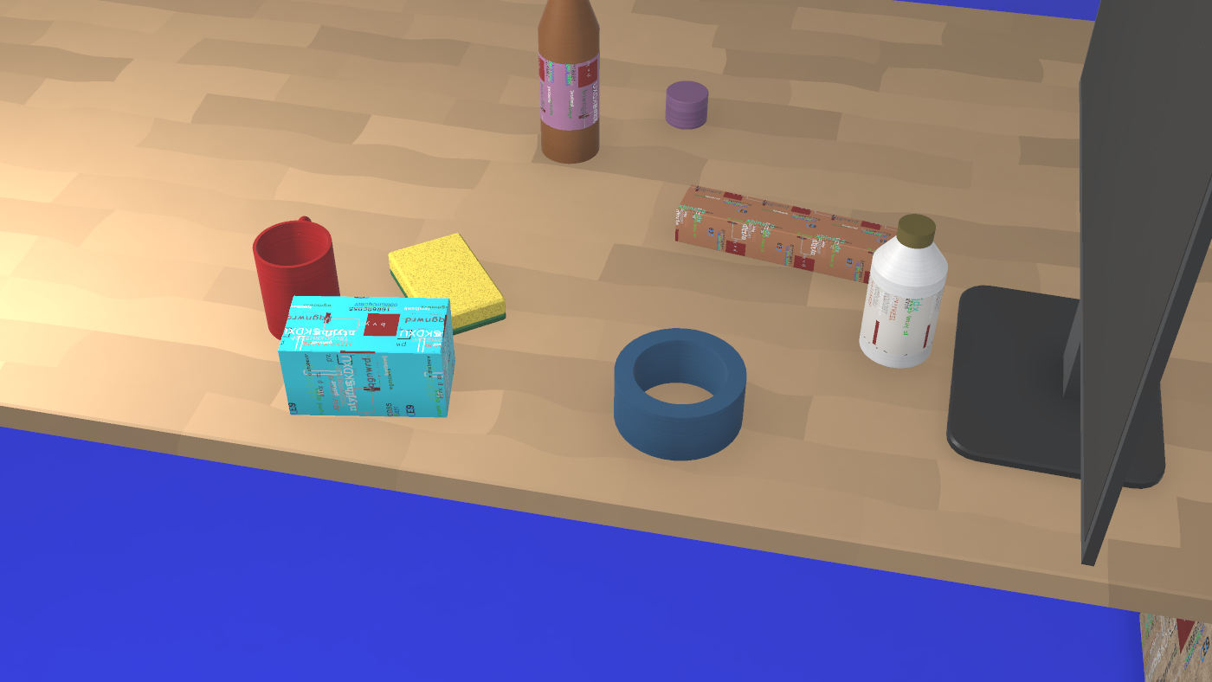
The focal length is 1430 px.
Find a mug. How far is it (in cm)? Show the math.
Pixel: (295, 279)
Endpoints: (260, 284), (335, 269)
Size in pixels = sqrt((335 - 260)^2 + (284 - 269)^2) = 76 px
True size ≈ 6.3 cm
Depth = focal length * true size / size in pixels = 1430 * 6.3 / 76 = 118.5 cm
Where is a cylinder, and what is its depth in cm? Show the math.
Pixel: (686, 105)
Endpoints: (685, 129), (687, 81)
Size in pixels = sqrt((687 - 685)^2 + (129 - 81)^2) = 48 px
True size ≈ 5.2 cm
Depth = focal length * true size / size in pixels = 1430 * 5.2 / 48 = 154.9 cm
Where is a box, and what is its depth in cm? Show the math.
Pixel: (779, 233)
Endpoints: (777, 263), (790, 205)
Size in pixels = sqrt((790 - 777)^2 + (263 - 205)^2) = 59 px
True size ≈ 5.6 cm
Depth = focal length * true size / size in pixels = 1430 * 5.6 / 59 = 135.7 cm
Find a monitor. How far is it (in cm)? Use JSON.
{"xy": [1120, 275], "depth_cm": 94.2}
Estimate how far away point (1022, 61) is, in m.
1.606
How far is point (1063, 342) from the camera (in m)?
1.234
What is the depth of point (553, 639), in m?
2.103
